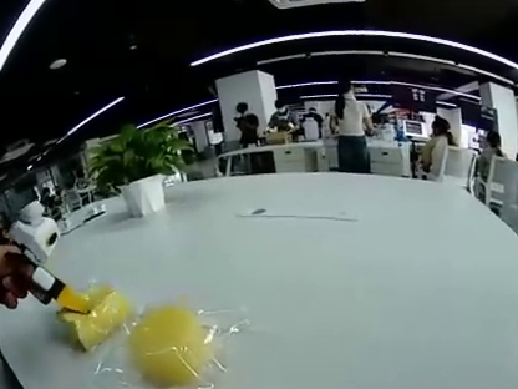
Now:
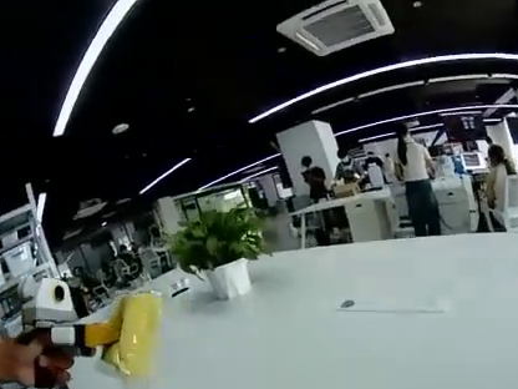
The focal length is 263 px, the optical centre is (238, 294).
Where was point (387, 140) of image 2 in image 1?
[331, 100]
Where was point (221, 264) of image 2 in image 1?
[136, 179]
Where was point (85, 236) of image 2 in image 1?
[9, 181]
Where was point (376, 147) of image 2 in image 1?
[318, 106]
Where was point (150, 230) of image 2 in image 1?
[74, 172]
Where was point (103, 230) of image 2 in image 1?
[29, 173]
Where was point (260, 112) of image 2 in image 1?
[203, 57]
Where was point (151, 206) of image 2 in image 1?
[78, 148]
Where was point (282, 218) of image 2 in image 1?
[209, 163]
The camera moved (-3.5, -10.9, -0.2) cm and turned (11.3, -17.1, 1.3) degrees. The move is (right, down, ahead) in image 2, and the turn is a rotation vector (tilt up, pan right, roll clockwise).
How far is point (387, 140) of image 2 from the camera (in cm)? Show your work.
Match in image 1: (331, 100)
Lens distortion: too large to triangulate
Depth by eye ≈ 452.4 cm
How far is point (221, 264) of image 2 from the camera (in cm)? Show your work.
Match in image 1: (136, 179)
Lens distortion: too large to triangulate
Depth by eye ≈ 90.2 cm
